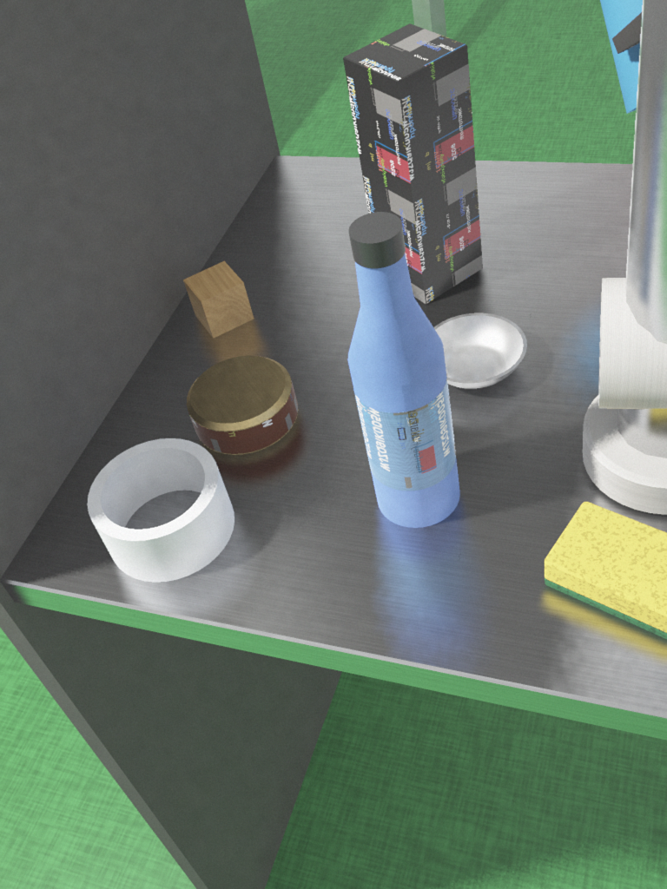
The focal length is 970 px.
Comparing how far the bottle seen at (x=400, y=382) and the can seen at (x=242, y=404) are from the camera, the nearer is the bottle.
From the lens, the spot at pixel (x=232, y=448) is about 75.4 centimeters away.
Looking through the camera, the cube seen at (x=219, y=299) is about 84.8 centimeters away.
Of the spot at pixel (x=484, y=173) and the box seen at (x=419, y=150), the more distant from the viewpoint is the spot at pixel (x=484, y=173).
